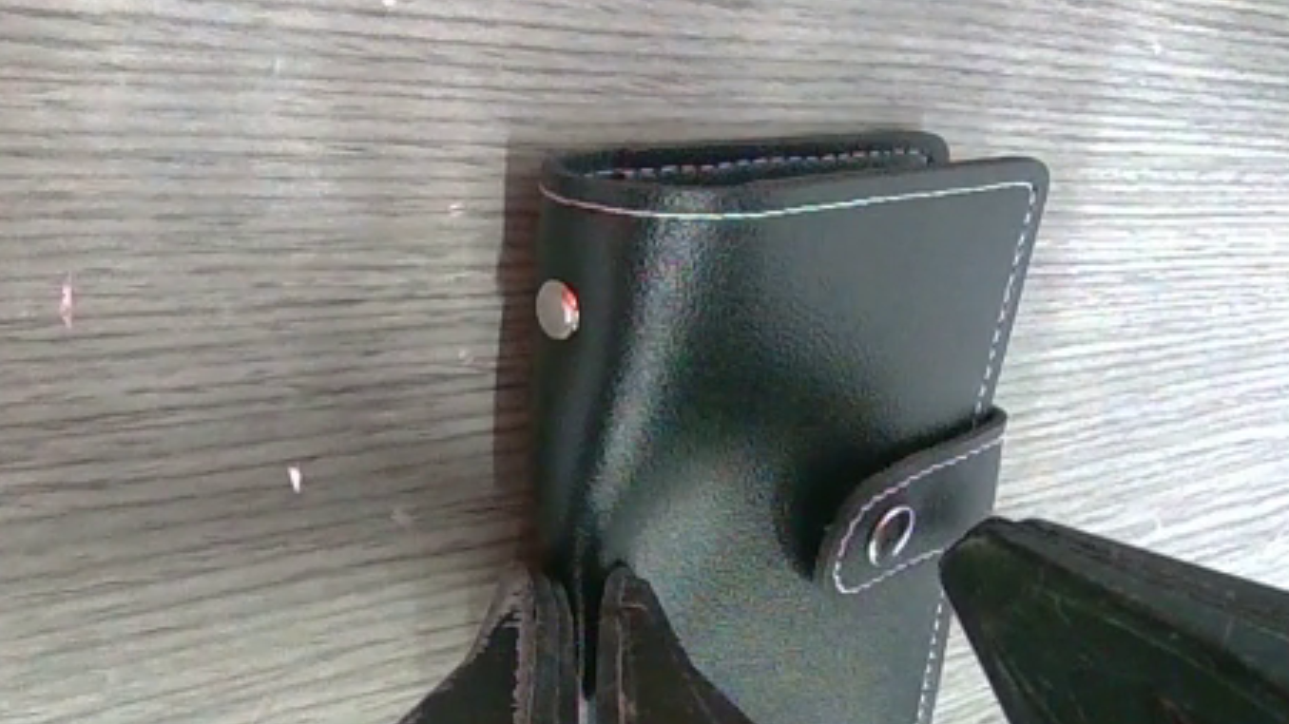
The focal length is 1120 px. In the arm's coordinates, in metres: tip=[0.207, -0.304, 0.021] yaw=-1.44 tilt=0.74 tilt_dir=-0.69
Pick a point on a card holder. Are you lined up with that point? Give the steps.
Card holder: pixel (788, 409)
Where the gripper would land if lowered vertically: (539, 577)
Offset right in the image ~ 0.027 m
Offset up in the image ~ 0.025 m
Image right, in the arm's axes = (cos(yaw), sin(yaw)) = (cos(-1.44), sin(-1.44)) = (0.130, -0.991)
Image up, in the arm's axes = (-sin(yaw), cos(yaw)) = (0.991, 0.130)
Move = offset right * image right + offset up * image up = 0.027 * (0.130, -0.991) + 0.025 * (0.991, 0.130) = (0.028, -0.024) m
Target = tip + move = (0.207, -0.304) + (0.028, -0.024) = (0.235, -0.328) m
Length of the move = sqrt(0.028**2 + (-0.024)**2) = 0.037 m
Lined up (within 0.02 m)? 0.037 >= 0.02, so no
